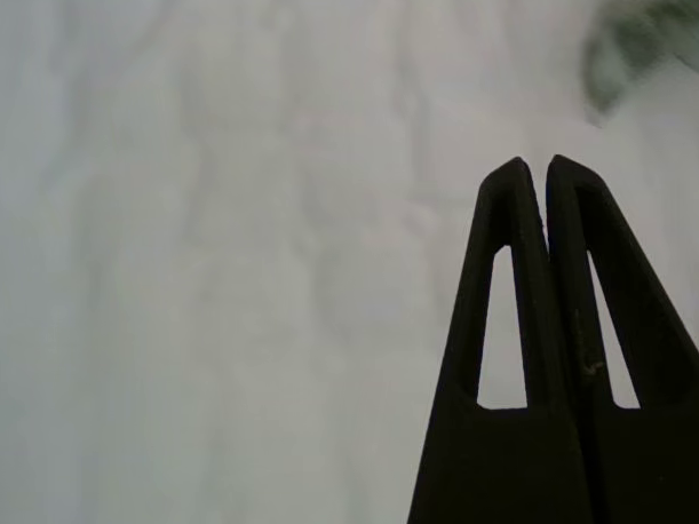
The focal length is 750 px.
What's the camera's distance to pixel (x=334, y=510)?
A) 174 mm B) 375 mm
B
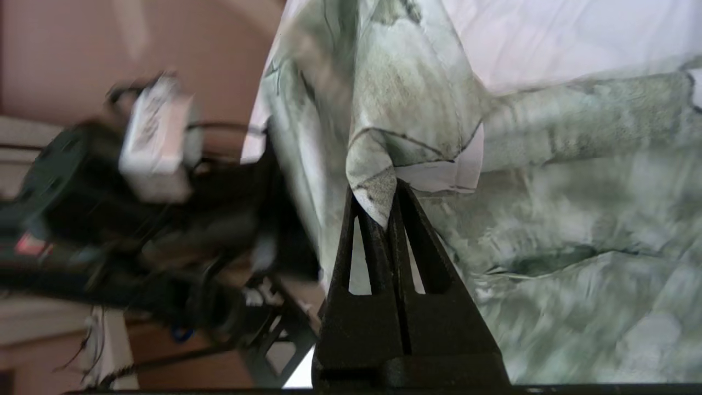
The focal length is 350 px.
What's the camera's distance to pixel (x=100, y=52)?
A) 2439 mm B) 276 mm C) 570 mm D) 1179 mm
D
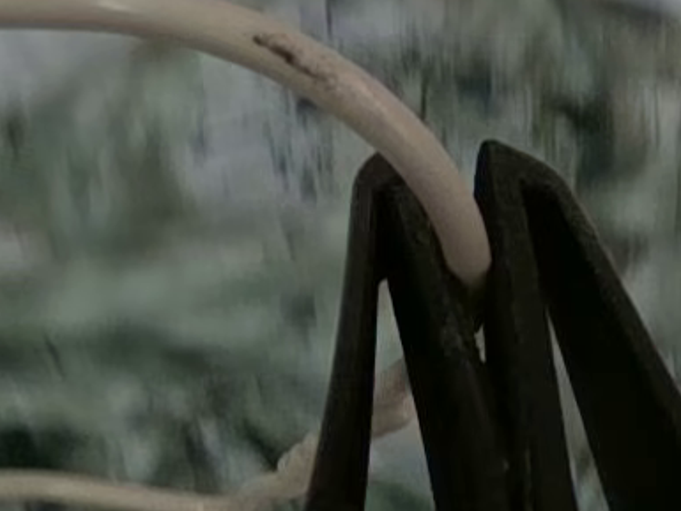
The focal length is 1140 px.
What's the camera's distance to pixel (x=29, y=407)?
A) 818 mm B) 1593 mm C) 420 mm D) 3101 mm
C
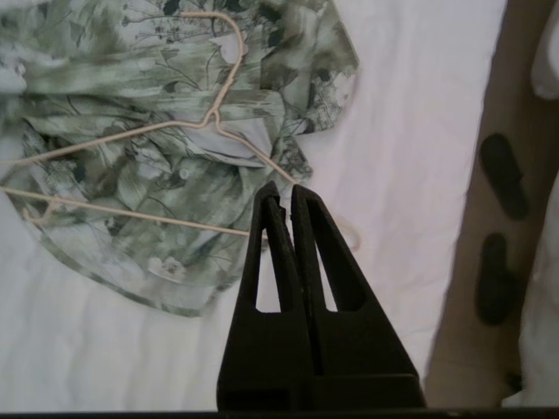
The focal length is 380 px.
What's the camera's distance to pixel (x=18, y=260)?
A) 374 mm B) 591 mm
A
